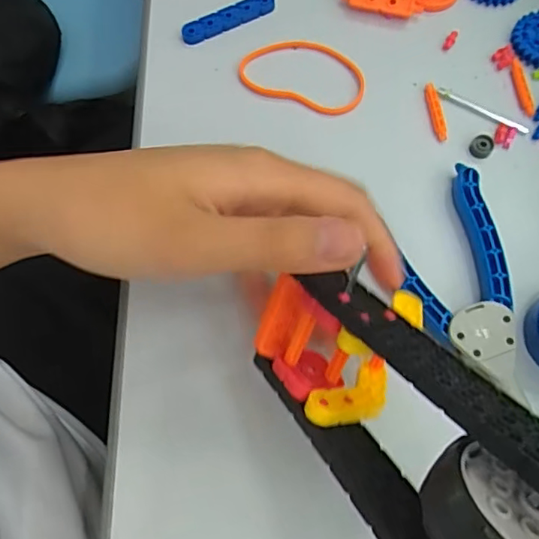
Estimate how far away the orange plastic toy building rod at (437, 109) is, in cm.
31.8
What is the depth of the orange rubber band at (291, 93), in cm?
32.9
